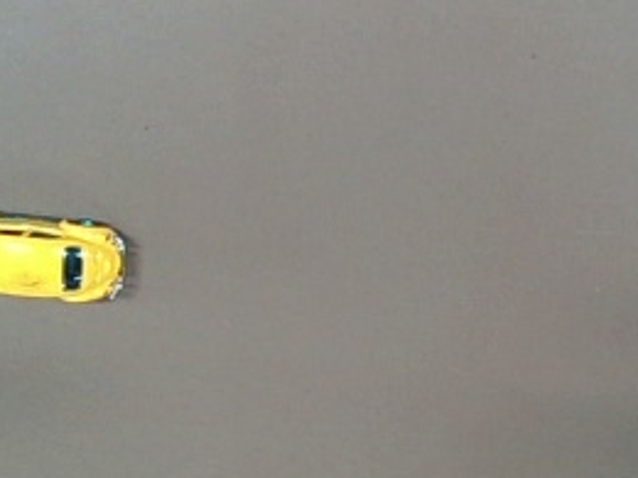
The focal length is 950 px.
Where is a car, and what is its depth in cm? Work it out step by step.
Position in the image: (30, 258)
Edges: (28, 298), (35, 218)
Apparent size = √((35 - 28)² + (298 - 218)²) = 80 px
Physical size ≈ 4.6 cm
Depth = focal length × physical size / apparent size = 950 × 4.6 / 80 = 54.6 cm
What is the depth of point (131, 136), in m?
0.545
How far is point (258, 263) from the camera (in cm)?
55.5
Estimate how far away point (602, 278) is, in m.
0.550
